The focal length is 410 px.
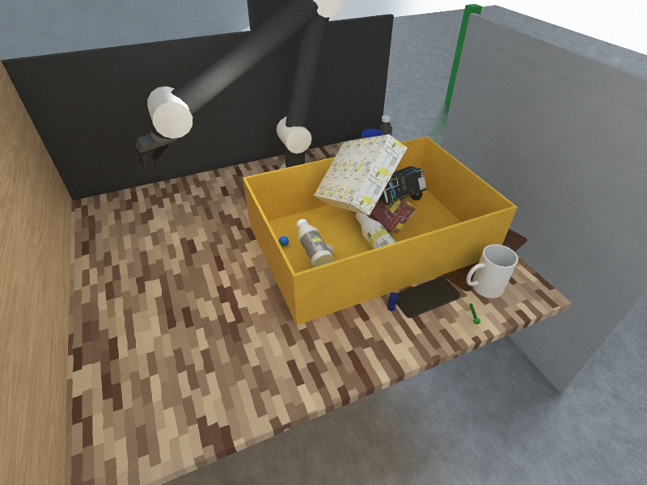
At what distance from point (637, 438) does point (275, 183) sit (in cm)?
156.8

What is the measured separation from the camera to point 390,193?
1141 millimetres

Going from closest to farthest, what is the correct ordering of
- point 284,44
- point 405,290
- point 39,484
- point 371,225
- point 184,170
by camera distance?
point 39,484 < point 405,290 < point 371,225 < point 284,44 < point 184,170

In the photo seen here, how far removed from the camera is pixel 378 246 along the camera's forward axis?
109.8cm

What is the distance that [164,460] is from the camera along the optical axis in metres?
0.745

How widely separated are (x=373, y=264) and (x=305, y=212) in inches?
15.95

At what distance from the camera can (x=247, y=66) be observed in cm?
99.6

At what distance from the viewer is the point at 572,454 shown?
142.7 centimetres

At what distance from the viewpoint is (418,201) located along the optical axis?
4.328 feet

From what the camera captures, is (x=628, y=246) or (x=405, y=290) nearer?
(x=405, y=290)

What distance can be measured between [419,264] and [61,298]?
865 mm

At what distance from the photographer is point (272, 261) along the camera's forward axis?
1.032 meters

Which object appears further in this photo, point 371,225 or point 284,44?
point 284,44

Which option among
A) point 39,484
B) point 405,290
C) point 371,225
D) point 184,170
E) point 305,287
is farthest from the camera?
point 184,170

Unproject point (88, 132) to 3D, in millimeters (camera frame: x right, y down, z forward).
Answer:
(-708, -333, 1230)

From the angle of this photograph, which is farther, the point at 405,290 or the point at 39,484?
the point at 405,290

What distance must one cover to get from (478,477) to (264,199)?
1163 millimetres

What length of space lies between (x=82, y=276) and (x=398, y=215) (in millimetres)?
868

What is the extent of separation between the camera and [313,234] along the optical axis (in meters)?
1.030

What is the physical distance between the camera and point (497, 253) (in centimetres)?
102.6

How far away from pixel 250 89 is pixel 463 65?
84.9 centimetres

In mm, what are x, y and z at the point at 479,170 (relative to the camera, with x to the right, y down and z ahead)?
(641, -296, 1672)

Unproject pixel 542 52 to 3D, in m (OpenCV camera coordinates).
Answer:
(0.683, -0.592, 1.274)
